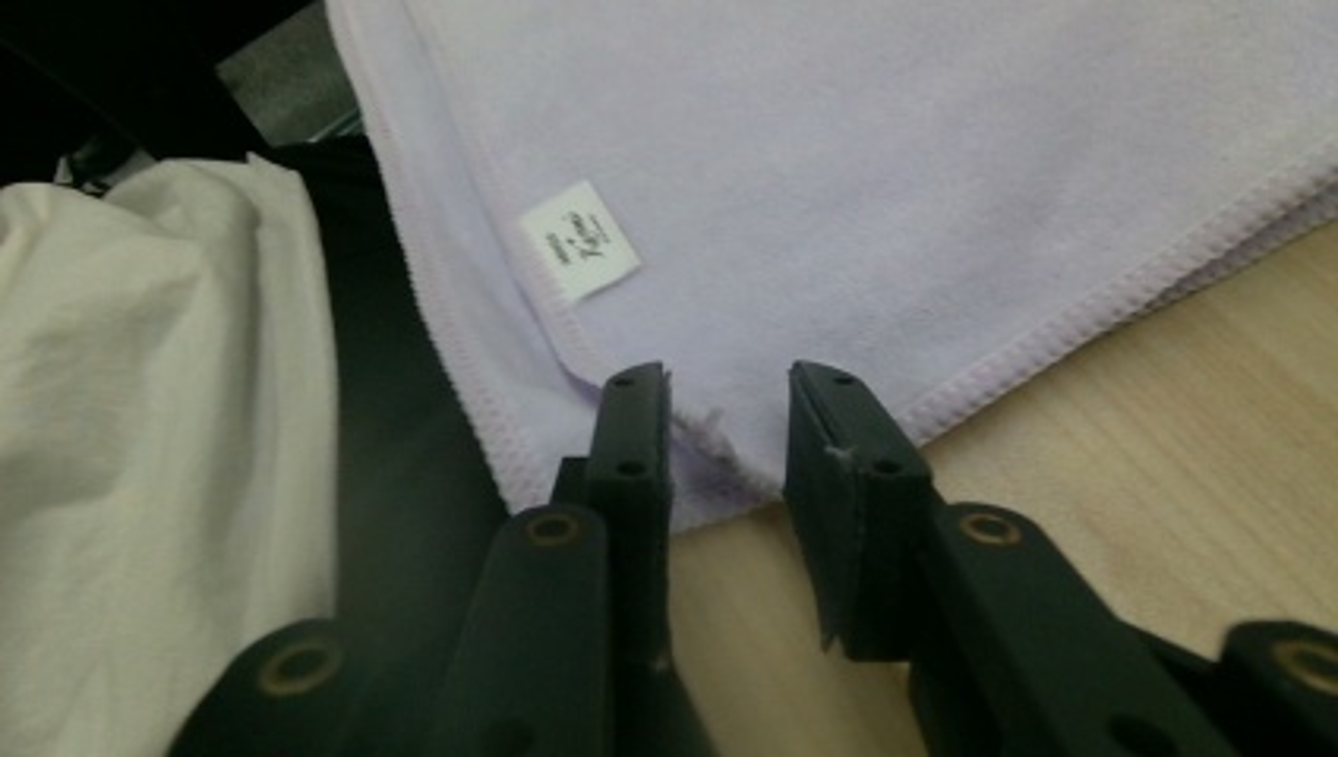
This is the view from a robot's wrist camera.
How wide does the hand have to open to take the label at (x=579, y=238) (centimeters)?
1.9
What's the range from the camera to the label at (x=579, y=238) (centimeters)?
16.4
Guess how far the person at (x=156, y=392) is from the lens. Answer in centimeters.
21.4
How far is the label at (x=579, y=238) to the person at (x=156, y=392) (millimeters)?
153
